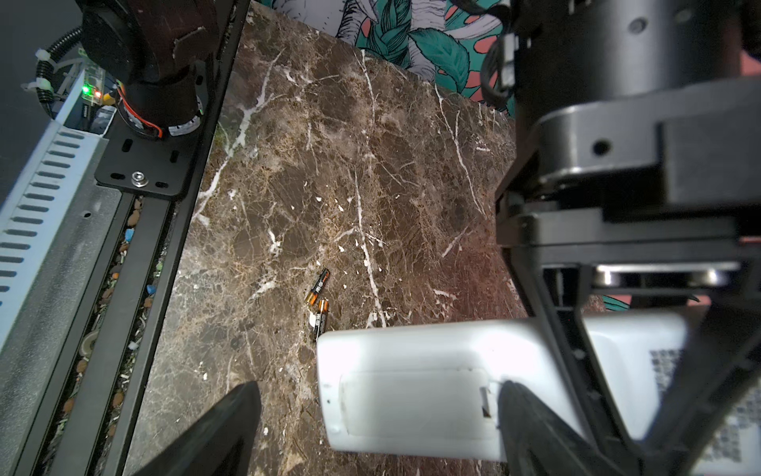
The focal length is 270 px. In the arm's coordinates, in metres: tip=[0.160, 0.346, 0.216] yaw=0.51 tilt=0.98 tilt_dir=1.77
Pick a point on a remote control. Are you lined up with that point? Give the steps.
Remote control: pixel (411, 396)
Going straight down, the gripper lands at: (355, 397)
Error right in the image ≈ 0.017 m
Error up in the image ≈ 0.001 m
Image right, in the arm's axes = (cos(yaw), sin(yaw)) = (cos(0.51), sin(0.51)) = (0.873, 0.488)
Image up, in the arm's axes = (-sin(yaw), cos(yaw)) = (-0.488, 0.873)
Move = error right * image right + error up * image up = 0.017 * (0.873, 0.488) + 0.001 * (-0.488, 0.873) = (0.014, 0.009) m
New position = tip + move = (0.160, 0.346) + (0.014, 0.009) = (0.174, 0.355) m
Length of the move = sqrt(0.014^2 + 0.009^2) = 0.017 m
Lined up (within 0.02 m)? 0.017 < 0.02, so yes
